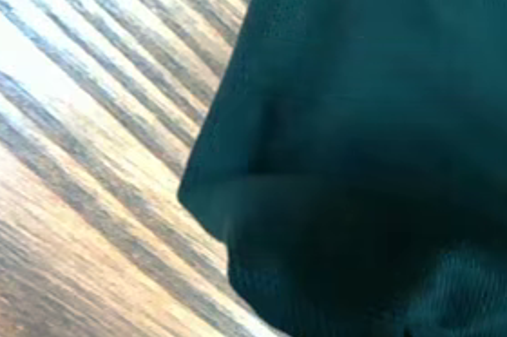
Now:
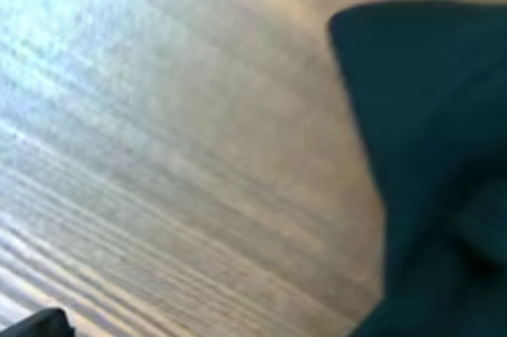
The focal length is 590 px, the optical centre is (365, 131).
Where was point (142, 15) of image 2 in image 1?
out of view
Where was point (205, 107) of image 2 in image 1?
out of view
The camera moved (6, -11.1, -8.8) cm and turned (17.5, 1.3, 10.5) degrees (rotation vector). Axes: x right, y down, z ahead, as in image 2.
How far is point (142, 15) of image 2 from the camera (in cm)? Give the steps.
In image 1: out of view, so can't triangulate
Depth ≈ 23.1 cm
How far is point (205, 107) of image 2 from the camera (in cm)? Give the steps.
In image 1: out of view, so can't triangulate
Depth ≈ 23.3 cm
